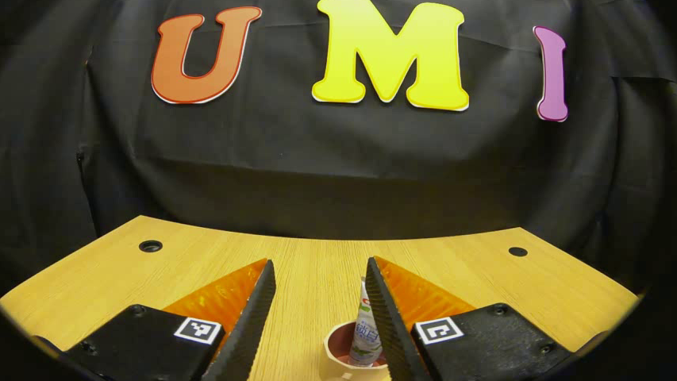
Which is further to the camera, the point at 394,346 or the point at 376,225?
the point at 376,225

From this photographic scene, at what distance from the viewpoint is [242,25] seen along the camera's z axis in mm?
438

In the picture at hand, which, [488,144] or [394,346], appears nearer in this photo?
[394,346]

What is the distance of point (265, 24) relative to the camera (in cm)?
44.1

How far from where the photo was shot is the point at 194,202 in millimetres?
522

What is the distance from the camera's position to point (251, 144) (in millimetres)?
504

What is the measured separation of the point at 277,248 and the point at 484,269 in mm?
400

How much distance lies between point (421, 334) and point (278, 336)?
0.849 ft

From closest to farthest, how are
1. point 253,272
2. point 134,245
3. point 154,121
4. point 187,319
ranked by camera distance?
point 187,319 → point 253,272 → point 134,245 → point 154,121

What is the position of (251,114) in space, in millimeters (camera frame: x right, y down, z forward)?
(-184, -180, 493)

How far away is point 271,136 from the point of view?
504 millimetres

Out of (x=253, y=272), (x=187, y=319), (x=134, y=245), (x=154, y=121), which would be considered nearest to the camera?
(x=187, y=319)

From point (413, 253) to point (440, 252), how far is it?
0.204 ft

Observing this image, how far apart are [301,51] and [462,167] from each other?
462mm

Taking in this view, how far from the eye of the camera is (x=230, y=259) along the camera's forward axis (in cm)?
40.9

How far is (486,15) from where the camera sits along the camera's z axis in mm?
438

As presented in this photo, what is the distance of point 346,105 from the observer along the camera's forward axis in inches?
19.61

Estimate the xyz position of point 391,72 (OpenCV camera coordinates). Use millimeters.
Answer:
(119, -285, 485)

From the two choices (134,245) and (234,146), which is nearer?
(134,245)

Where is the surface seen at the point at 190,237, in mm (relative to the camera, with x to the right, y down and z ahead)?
(-300, 120, 454)

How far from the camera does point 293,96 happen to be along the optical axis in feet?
1.606

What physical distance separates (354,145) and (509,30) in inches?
23.53

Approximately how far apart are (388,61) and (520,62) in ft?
1.268
